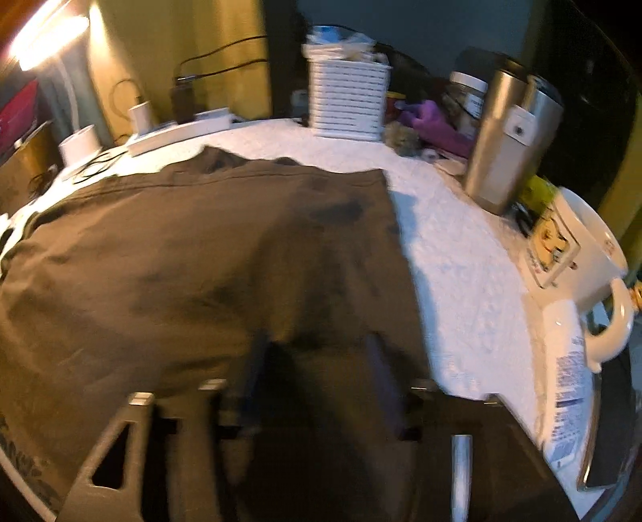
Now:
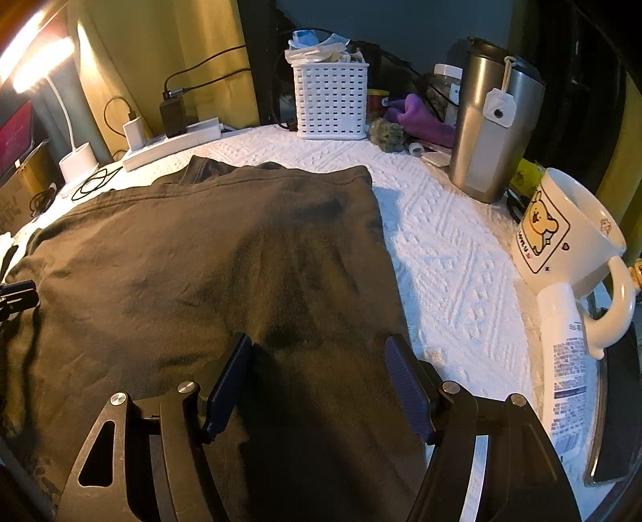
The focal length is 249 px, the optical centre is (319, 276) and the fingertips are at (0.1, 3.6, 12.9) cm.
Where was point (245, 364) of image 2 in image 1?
[264, 365]
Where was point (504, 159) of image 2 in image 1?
[519, 174]
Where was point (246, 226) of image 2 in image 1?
[265, 223]
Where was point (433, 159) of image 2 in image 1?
[446, 166]
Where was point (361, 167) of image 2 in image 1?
[380, 171]
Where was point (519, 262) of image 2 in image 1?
[527, 275]
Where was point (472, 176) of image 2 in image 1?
[486, 189]
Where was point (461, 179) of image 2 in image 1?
[474, 190]
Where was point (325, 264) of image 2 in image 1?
[345, 267]
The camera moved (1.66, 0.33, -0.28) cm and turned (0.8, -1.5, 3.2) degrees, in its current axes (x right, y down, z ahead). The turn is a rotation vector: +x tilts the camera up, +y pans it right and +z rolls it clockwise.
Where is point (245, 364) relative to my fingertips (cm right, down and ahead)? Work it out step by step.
Match in image 1: (264, 365)
Lens distortion: too large to triangulate
Depth by eye ~ 10.4 cm
Right of the camera ~ -3.4 cm
Down from the camera ~ 4.0 cm
Offset = (right, down, depth) - fingertips = (-3.4, 4.0, 10.4) - (0.1, 3.6, 12.9) = (-3.5, 0.4, -2.5) cm
Between the fingers? maybe
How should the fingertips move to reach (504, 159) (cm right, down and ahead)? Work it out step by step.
Match in image 1: (519, 174)
Lens distortion: too large to triangulate
Depth by eye ~ 15.9 cm
Right of the camera ~ 16.8 cm
Down from the camera ~ -10.6 cm
Offset = (right, down, depth) - fingertips = (16.8, -10.6, 15.9) - (0.1, 3.6, 12.9) = (16.7, -14.2, 3.0) cm
Between the fingers? no
